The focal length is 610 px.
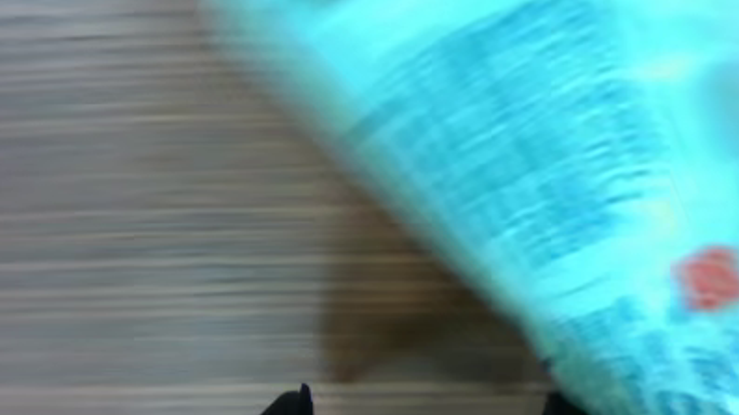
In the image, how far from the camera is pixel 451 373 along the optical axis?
102 mm

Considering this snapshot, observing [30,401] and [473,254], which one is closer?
[473,254]

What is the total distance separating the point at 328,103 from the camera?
0.09m

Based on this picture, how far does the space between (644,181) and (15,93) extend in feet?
0.30

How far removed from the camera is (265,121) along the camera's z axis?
8.7 centimetres

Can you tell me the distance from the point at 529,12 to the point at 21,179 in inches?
3.09

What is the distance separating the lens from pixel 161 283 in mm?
101

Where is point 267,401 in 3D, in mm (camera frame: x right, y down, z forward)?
(-18, 34, 109)

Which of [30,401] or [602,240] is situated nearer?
[602,240]

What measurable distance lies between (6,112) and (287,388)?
0.06 metres

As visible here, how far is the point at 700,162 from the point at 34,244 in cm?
10.2

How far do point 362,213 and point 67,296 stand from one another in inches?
2.04

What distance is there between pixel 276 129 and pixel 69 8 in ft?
0.10

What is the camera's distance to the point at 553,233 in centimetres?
8.5

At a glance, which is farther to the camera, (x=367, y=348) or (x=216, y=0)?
(x=367, y=348)

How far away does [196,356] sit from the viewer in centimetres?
10.6

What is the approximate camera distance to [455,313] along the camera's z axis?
0.10 meters

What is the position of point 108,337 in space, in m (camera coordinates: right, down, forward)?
(-0.044, 0.022, 0.107)

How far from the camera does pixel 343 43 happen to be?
0.08m

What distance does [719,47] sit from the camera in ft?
0.25

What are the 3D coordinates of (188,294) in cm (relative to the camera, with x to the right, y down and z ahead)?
(-2.9, 1.4, 10.1)
